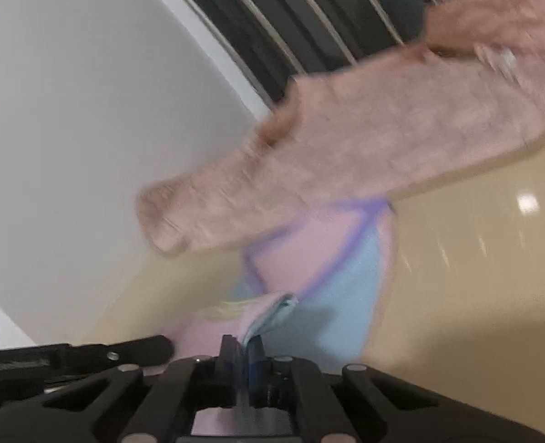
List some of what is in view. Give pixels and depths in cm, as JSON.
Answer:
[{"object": "white wall", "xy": [12, 114], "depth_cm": 50.5}]

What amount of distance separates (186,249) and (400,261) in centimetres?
37.2

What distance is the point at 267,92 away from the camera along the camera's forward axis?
910 mm

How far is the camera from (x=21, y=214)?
49.2 centimetres

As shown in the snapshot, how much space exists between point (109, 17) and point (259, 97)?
519 mm

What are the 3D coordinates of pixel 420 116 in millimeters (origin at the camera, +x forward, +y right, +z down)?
(401, 194, -141)

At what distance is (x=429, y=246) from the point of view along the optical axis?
0.22 m

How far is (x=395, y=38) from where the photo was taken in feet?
2.22

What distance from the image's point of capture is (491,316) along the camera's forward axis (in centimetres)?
14.6

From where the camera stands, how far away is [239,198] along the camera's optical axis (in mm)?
538

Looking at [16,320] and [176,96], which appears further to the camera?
[176,96]

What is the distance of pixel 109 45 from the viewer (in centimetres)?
71.2

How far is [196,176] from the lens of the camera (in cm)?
79.5

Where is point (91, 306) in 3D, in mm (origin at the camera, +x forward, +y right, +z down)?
(559, -339, 154)

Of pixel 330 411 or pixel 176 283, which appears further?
pixel 176 283

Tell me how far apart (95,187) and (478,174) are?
65.0cm

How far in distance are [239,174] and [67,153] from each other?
35.5 centimetres

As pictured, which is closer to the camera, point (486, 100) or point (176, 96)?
point (486, 100)
